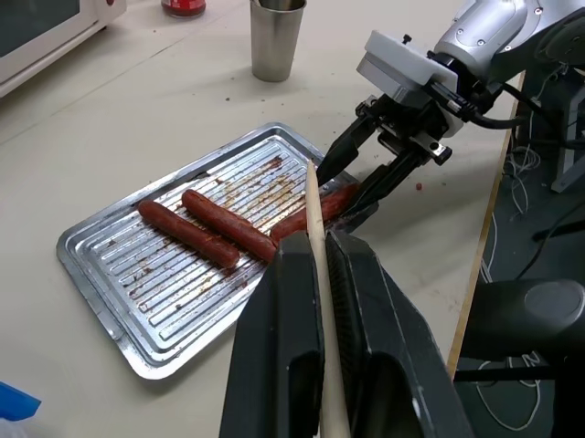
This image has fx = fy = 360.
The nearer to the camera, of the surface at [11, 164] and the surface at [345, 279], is the surface at [345, 279].
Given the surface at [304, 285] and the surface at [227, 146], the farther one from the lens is the surface at [227, 146].
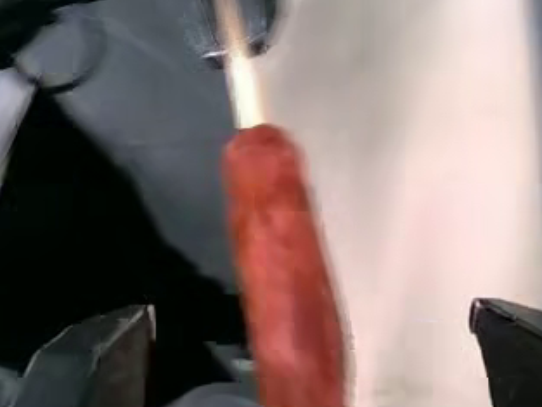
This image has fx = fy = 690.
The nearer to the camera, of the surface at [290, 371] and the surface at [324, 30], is the surface at [290, 371].
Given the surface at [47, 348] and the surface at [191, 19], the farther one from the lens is the surface at [191, 19].
